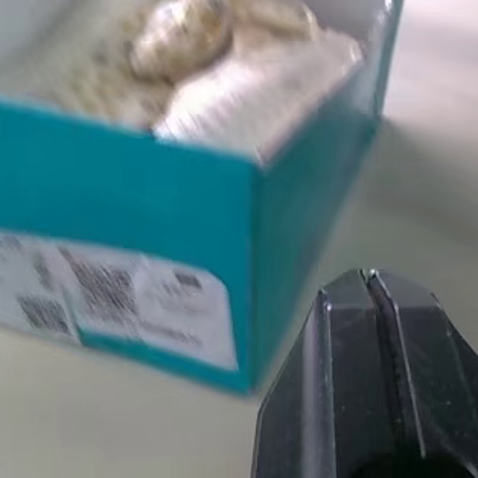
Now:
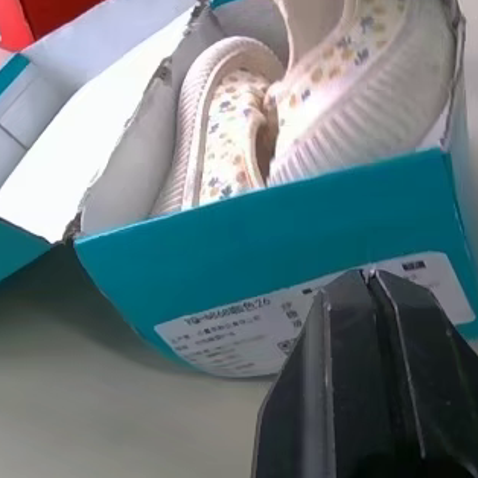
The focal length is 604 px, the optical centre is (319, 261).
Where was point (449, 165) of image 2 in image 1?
moved
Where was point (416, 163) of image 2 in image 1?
moved
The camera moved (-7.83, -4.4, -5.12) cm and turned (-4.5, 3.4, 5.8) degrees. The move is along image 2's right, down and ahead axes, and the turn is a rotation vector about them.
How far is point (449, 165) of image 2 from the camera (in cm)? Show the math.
Same point in image 1: it moved, so can't triangulate
Depth ≈ 18.8 cm
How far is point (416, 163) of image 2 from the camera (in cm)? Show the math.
Same point in image 1: it moved, so can't triangulate
Depth ≈ 18.6 cm
